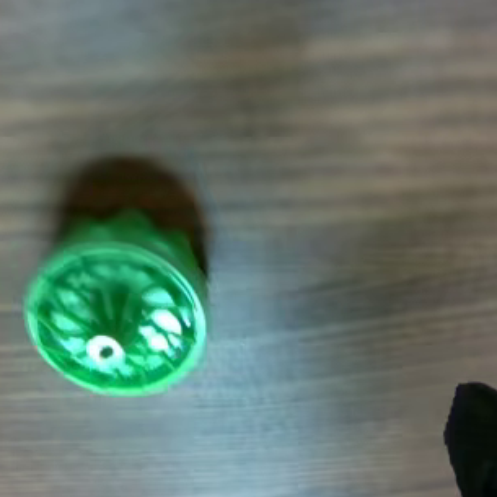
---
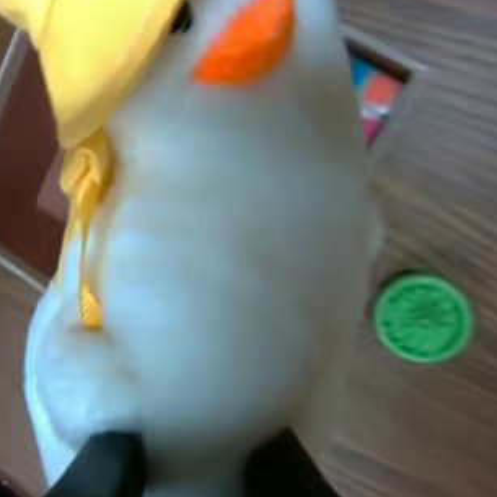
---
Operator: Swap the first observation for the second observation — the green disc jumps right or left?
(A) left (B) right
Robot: B
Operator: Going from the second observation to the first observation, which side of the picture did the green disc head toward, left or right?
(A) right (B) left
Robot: B
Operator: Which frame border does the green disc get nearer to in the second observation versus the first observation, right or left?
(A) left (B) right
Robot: B
